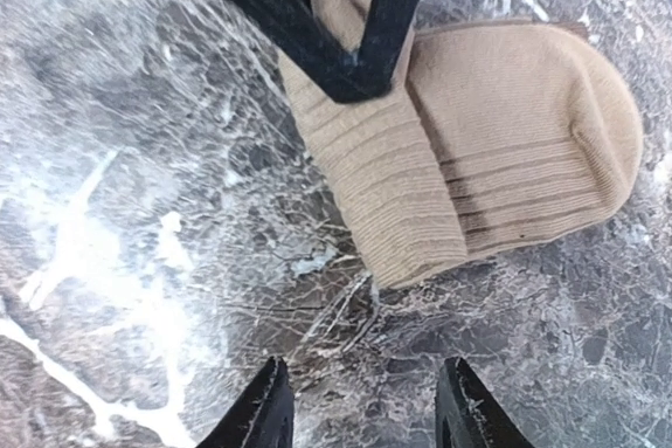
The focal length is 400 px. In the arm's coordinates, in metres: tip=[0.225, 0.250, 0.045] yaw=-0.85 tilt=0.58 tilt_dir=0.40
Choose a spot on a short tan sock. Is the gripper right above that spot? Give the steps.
Short tan sock: pixel (503, 143)
Where the gripper would land: (344, 348)
Offset right in the picture ≈ 0.053 m
Offset up in the picture ≈ 0.069 m
Picture right, in the arm's axes = (cos(yaw), sin(yaw)) = (cos(-0.85), sin(-0.85)) = (0.660, -0.751)
Picture up, in the arm's axes = (-sin(yaw), cos(yaw)) = (0.751, 0.660)
Move = offset right * picture right + offset up * picture up = 0.053 * (0.660, -0.751) + 0.069 * (0.751, 0.660) = (0.087, 0.006) m
Goal = tip + move = (0.225, 0.250) + (0.087, 0.006) = (0.312, 0.256) m
Length of the move = sqrt(0.087^2 + 0.006^2) = 0.087 m
Lined up (within 0.02 m)? 0.087 >= 0.02, so no
